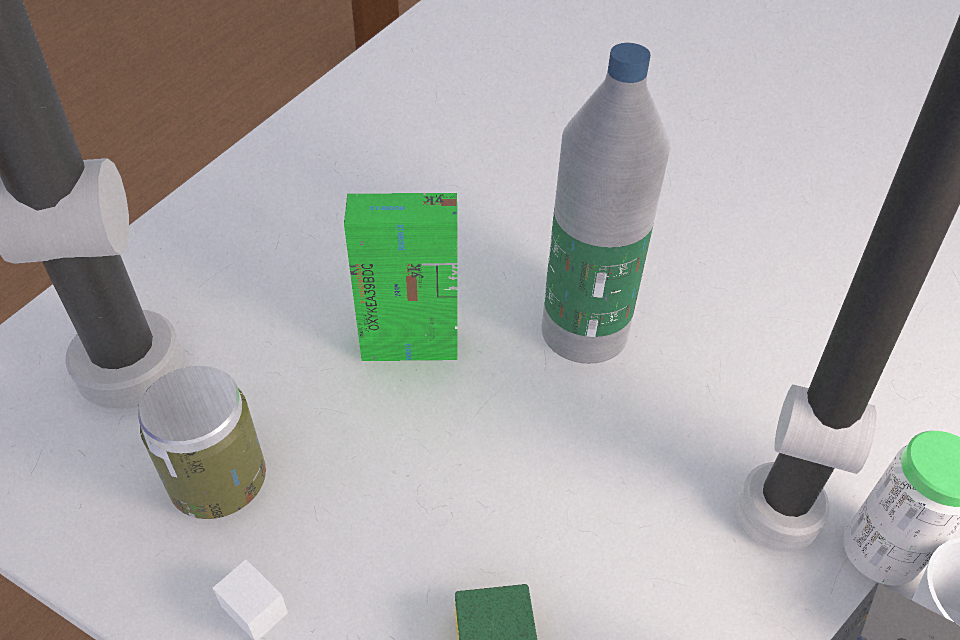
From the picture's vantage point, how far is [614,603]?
0.676m

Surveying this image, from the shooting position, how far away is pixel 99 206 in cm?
64.7

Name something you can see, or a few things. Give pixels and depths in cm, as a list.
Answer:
- jar [202,441]: 64.2 cm

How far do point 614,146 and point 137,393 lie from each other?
1.564ft

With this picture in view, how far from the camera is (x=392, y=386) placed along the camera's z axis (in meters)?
0.817

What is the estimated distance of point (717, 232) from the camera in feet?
3.196

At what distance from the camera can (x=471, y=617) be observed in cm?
62.9

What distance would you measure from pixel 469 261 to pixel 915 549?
0.504 m

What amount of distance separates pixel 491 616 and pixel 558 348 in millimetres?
292

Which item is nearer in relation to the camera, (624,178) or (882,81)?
(624,178)

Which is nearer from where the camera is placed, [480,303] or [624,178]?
[624,178]

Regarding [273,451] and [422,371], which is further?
[422,371]

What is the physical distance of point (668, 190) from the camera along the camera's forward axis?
3.356 ft

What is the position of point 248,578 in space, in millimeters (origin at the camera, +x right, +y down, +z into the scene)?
(-175, 196, 649)

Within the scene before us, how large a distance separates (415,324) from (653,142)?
27.4 centimetres

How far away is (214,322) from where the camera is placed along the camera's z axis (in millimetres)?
867

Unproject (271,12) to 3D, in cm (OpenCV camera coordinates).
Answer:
(-74.3, -109.6, 306.2)

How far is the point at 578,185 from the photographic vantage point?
693 millimetres
